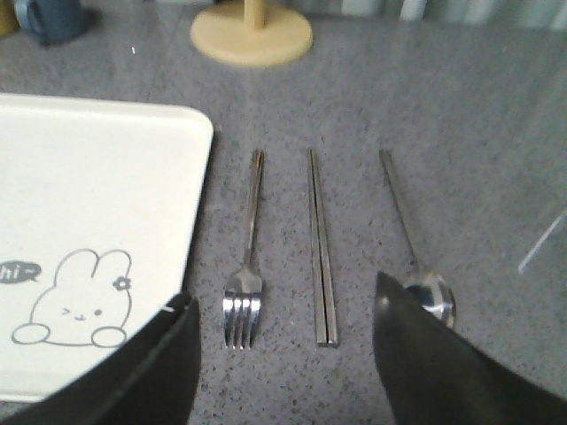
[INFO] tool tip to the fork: 18.2 cm
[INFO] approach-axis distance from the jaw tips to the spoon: 17.5 cm
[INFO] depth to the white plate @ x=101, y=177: 35.7 cm
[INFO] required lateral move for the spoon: Right
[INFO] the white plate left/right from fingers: Left 15.1 cm
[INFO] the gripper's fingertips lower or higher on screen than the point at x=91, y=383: Higher
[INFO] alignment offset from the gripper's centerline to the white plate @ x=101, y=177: Left 15.1 cm, down 3.6 cm
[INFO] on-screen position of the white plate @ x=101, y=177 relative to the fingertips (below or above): Above
